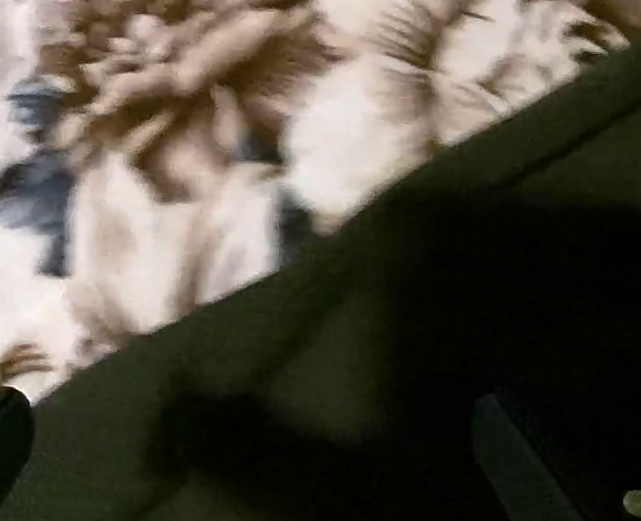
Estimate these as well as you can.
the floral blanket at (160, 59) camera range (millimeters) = 207
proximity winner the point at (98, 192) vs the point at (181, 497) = point at (181, 497)
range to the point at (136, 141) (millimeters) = 201
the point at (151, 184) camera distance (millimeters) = 196
